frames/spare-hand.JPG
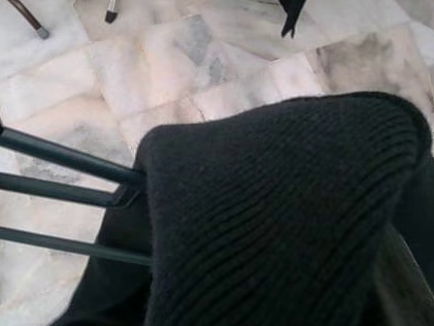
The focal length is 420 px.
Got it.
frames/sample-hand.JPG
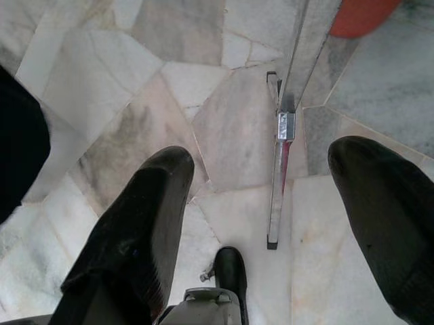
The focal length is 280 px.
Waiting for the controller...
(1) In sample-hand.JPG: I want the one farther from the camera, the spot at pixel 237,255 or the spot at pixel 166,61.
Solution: the spot at pixel 166,61
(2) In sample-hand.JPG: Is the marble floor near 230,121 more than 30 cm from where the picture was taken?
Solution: yes
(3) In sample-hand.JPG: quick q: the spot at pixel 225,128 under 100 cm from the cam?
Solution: yes
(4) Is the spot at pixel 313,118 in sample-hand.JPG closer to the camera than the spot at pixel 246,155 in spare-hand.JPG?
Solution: no
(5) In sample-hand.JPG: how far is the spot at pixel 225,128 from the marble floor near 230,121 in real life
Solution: 2.0 cm
